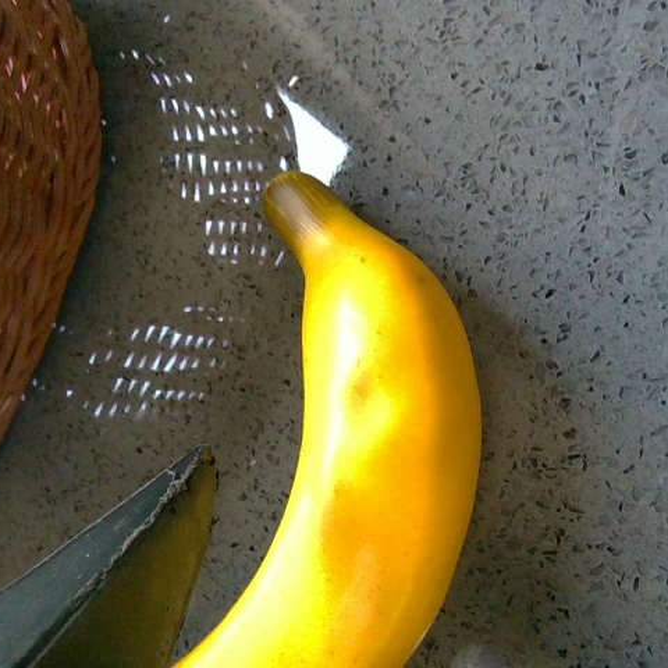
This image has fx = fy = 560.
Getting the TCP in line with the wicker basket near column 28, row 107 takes 11 centimetres to the left and 5 centimetres up.
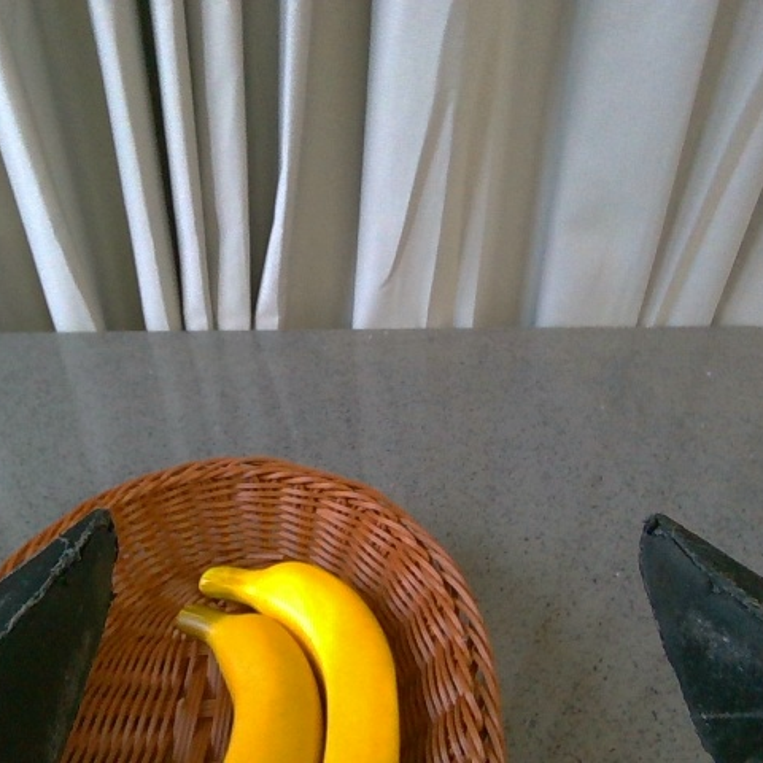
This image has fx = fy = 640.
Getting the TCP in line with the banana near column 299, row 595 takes 2 centimetres to the left and 18 centimetres down.
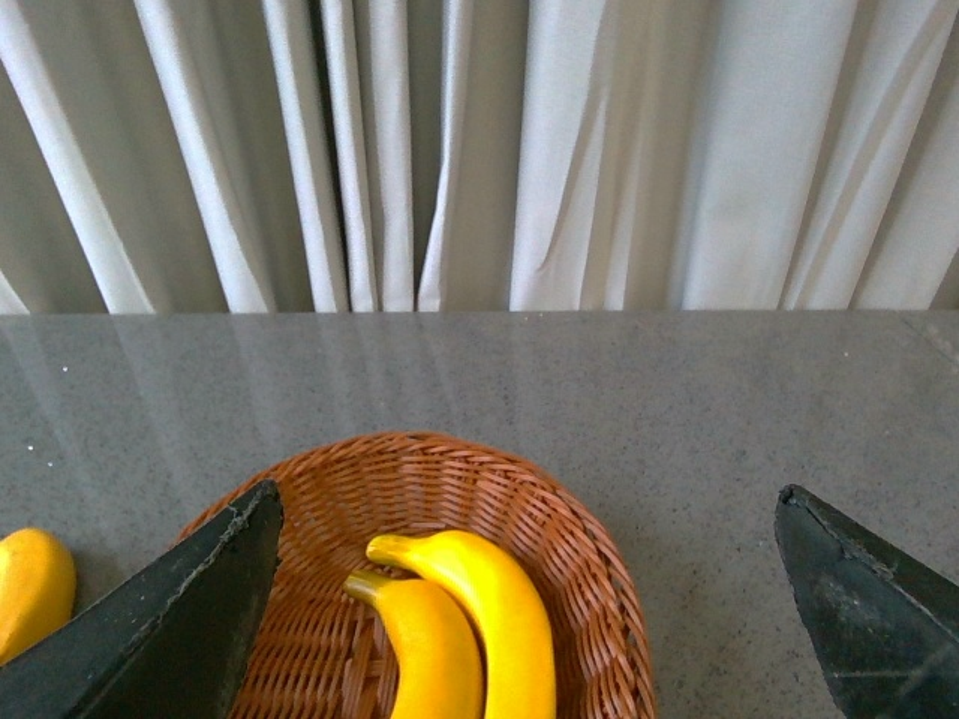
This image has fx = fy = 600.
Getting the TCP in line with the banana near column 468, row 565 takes 1 centimetre to the left and 18 centimetres down.
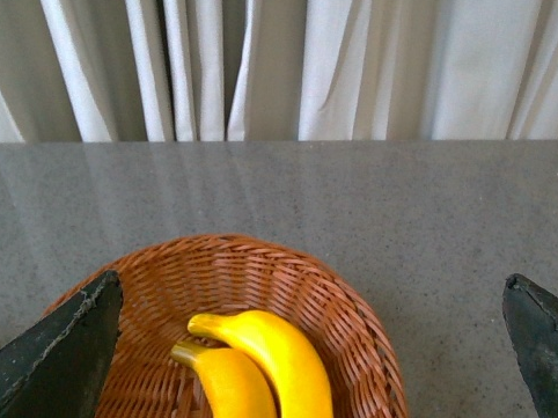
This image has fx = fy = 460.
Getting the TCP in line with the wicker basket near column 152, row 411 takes 9 centimetres to the left and 22 centimetres down.
